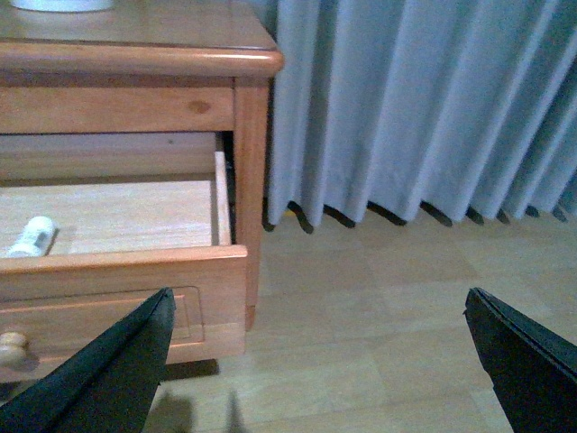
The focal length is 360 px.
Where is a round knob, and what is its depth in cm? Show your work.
Position in the image: (13, 345)
Edge pixels: (13, 332), (13, 363)
Size in pixels = 363 - 332 = 31 px
Actual size ≈ 2.4 cm
Depth = focal length × actual size / size in pixels = 360 × 2.4 / 31 = 27.9 cm
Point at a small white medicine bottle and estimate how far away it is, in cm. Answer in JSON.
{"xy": [32, 235], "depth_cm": 38.3}
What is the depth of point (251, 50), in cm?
37.3
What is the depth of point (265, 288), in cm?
80.0
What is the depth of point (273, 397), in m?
0.609
